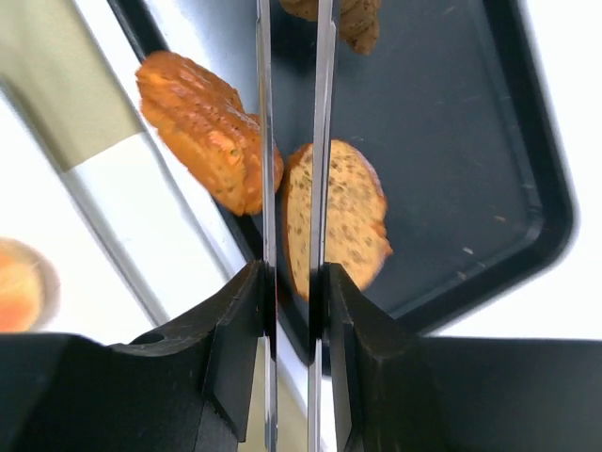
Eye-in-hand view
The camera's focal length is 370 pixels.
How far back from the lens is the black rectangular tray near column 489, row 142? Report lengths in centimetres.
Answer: Looks like 28.2 cm.
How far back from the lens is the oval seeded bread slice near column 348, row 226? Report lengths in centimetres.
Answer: Looks like 24.9 cm.
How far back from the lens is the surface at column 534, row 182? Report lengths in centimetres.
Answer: Looks like 29.3 cm.
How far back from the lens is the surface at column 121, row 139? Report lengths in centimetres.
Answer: Looks like 22.2 cm.
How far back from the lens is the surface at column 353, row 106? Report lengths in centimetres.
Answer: Looks like 25.6 cm.
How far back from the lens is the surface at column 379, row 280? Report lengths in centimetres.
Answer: Looks like 28.5 cm.
